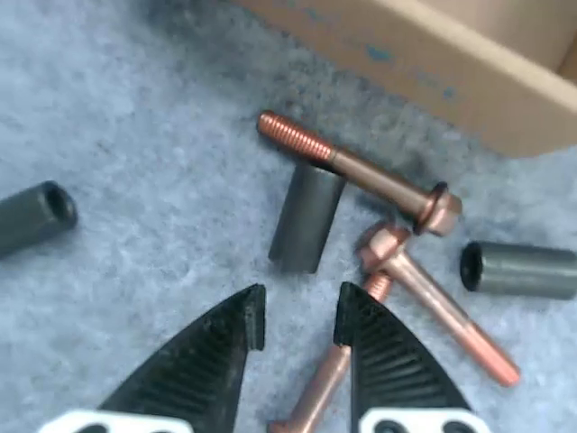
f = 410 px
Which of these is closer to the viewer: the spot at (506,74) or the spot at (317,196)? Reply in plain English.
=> the spot at (506,74)
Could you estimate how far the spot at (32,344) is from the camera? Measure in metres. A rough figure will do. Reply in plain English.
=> It's roughly 0.15 metres from the lens.
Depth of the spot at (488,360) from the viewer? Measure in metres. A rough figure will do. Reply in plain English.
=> The spot at (488,360) sits about 0.14 metres away.
